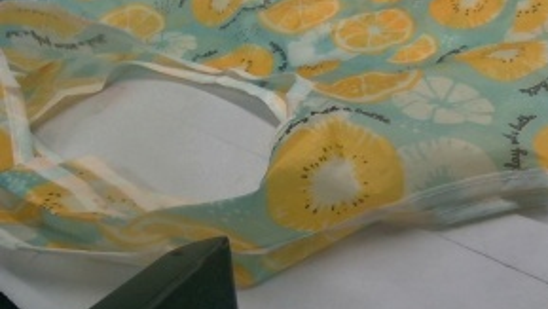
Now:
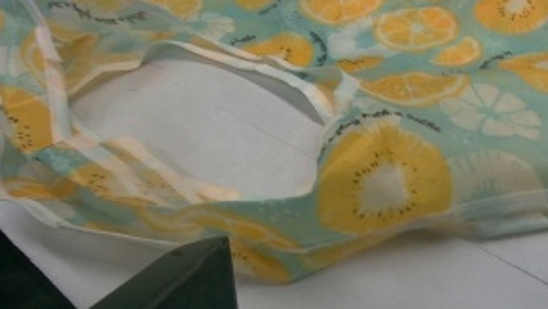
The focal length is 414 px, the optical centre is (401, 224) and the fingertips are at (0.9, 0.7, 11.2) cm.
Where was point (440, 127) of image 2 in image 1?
[390, 119]
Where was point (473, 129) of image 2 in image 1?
[424, 119]
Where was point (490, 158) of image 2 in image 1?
[440, 145]
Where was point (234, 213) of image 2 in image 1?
[185, 217]
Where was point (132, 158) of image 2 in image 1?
[93, 176]
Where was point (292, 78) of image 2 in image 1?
[252, 87]
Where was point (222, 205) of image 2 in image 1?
[173, 210]
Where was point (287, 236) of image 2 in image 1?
[242, 237]
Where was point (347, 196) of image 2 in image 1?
[298, 191]
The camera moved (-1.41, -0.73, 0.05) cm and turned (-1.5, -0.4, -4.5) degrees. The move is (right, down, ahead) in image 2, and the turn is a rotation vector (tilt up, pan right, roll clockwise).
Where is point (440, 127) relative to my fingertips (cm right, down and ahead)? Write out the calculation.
In image 1: (390, 119)
Lens distortion: small
Without the rotation = (390, 119) rotated by (1.5, 0.4, 4.5) degrees = (402, 107)
Disparity in x = 402 − 440 = -38 px
Pixels from centre = 402 − 401 = 1 px
Depth = (focal length × move right − pixels from centre × move ahead) / disparity = (414 × (-1.41) − 1 × 0.05) / (-38) = (-583.74 − 0.05) / (-38) = -583.79 / (-38) = 15.4 cm
Right of the camera = (x − centre x) × depth / focal length = (440 − 401) × 15.4 / 414 = 1.5 cm
Down from the camera = (y − centre y) × depth / focal length = (127 − 224) × 15.4 / 414 = -3.6 cm
From the fingertips = (right, down, depth) − fingertips = (1.5, -3.6, 15.4) − (0.9, 0.7, 11.2) = (0.6, -4.3, 4.2) cm
Would closing now pinch that exact spot? no
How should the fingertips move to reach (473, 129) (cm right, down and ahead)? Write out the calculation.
In image 1: (424, 119)
Lens distortion: small
Without the rotation = (424, 119) rotated by (1.5, 0.4, 4.5) degrees = (436, 110)
Disparity in x = 436 − 473 = -37 px
Pixels from centre = 436 − 401 = 35 px
Depth = (focal length × move right − pixels from centre × move ahead) / disparity = (414 × (-1.41) − 35 × 0.05) / (-37) = (-583.74 − 1.75) / (-37) = -585.49 / (-37) = 15.8 cm
Right of the camera = (x − centre x) × depth / focal length = (473 − 401) × 15.8 / 414 = 2.7 cm
Down from the camera = (y − centre y) × depth / focal length = (129 − 224) × 15.8 / 414 = -3.6 cm
From the fingertips = (right, down, depth) − fingertips = (2.7, -3.6, 15.8) − (0.9, 0.7, 11.2) = (1.8, -4.3, 4.6) cm
Would closing now pinch that exact spot? no
